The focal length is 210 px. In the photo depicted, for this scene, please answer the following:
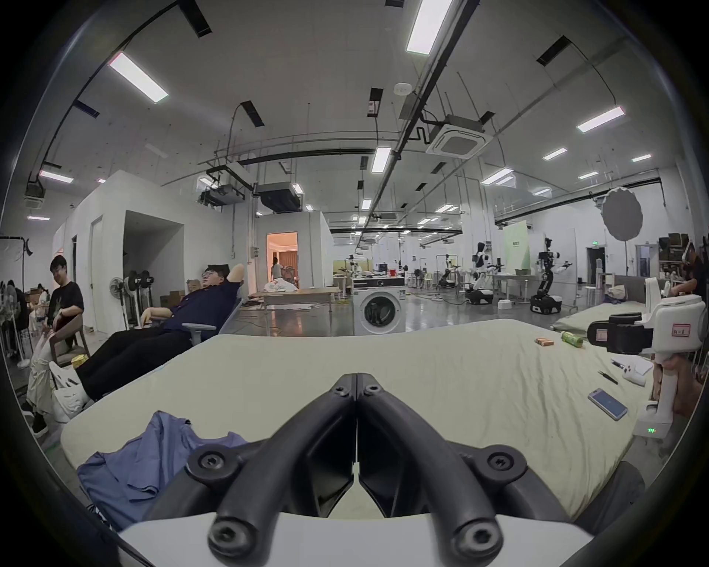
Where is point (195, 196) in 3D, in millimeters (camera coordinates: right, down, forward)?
(-5025, -2761, 4976)

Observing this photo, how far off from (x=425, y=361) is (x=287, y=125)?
6.844m

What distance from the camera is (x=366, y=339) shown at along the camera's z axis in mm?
1085

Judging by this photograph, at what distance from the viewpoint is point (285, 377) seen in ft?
2.218

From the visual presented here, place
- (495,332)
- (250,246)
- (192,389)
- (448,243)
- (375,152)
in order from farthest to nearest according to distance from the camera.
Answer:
(448,243), (250,246), (375,152), (495,332), (192,389)

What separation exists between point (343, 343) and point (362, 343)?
0.095 m

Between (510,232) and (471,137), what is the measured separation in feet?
10.612

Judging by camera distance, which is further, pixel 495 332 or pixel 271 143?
pixel 271 143

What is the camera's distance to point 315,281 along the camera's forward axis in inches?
280.76

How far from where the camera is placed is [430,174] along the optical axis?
27.272 feet

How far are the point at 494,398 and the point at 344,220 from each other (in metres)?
9.205

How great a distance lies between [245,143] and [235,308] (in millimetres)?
6637

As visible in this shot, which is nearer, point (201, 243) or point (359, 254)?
point (201, 243)

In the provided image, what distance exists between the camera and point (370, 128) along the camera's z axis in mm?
5255

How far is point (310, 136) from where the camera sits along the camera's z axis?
17.760ft

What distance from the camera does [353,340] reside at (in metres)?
1.077

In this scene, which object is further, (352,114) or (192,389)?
(352,114)

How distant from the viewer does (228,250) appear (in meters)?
6.140

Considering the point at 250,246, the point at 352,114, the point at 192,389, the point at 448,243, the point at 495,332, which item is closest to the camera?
the point at 192,389

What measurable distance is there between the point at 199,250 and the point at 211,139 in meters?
3.677

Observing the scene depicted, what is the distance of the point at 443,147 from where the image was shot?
327.9 cm

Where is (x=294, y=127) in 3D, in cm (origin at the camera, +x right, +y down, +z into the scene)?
(-180.7, -469.5, 495.3)

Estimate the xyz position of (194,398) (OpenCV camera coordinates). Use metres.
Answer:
(-0.493, 0.351, 0.452)
